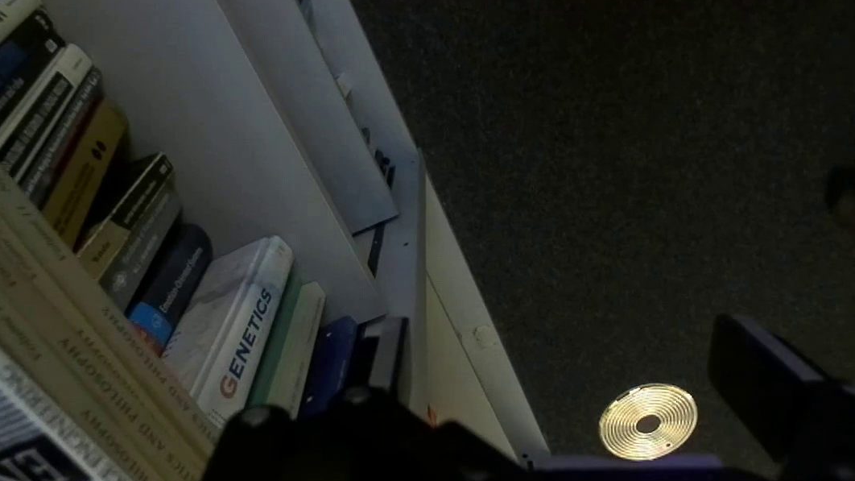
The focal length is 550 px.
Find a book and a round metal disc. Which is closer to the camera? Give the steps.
Book: at (216, 343), depth: about 42.7 cm
Round metal disc: at (653, 401), depth: about 174.0 cm
Depths: 42.7 < 174.0
Closer: book
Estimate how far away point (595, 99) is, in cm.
132.0
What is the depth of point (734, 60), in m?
1.298
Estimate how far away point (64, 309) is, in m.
0.159
